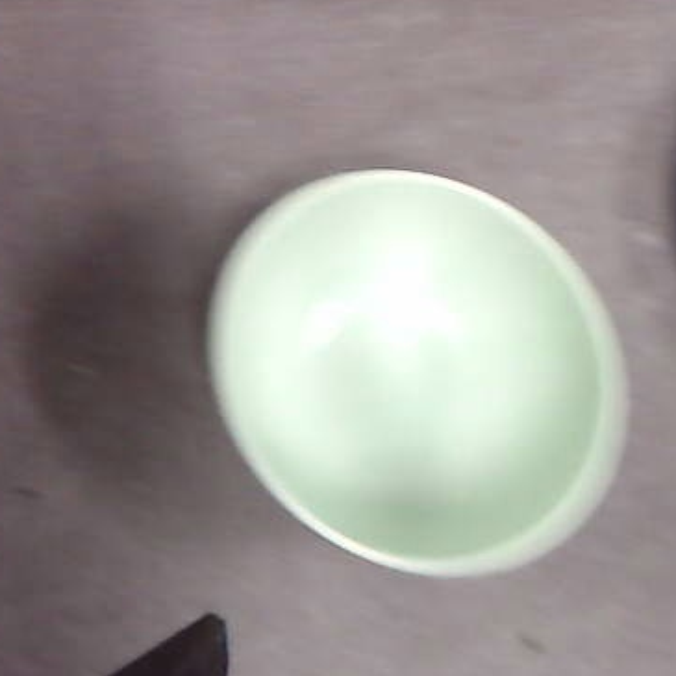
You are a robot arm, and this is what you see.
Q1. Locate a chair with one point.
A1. no chair in this image

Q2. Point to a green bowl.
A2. (417, 373)

